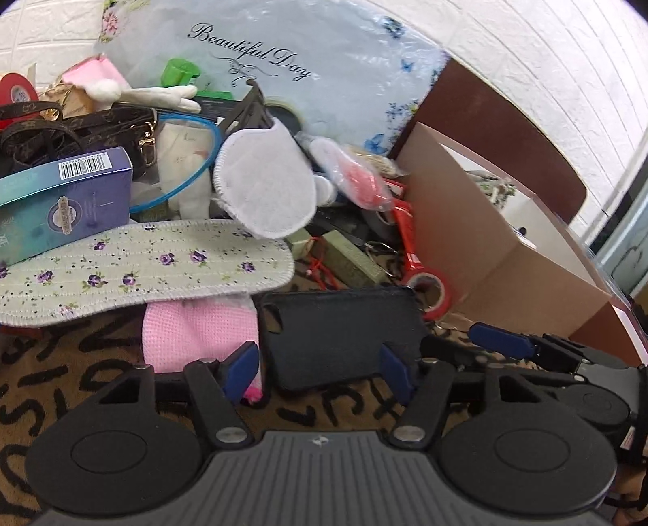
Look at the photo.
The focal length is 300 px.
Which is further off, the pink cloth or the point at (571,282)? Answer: the point at (571,282)
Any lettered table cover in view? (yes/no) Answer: yes
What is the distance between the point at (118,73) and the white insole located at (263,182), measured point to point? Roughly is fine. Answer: 0.27 m
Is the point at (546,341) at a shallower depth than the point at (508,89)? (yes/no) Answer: yes
